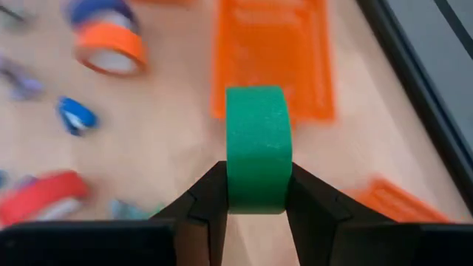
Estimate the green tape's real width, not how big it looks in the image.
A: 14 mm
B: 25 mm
B: 25 mm
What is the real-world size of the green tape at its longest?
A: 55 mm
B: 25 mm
A: 55 mm
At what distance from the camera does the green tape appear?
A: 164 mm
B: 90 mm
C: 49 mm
B: 90 mm
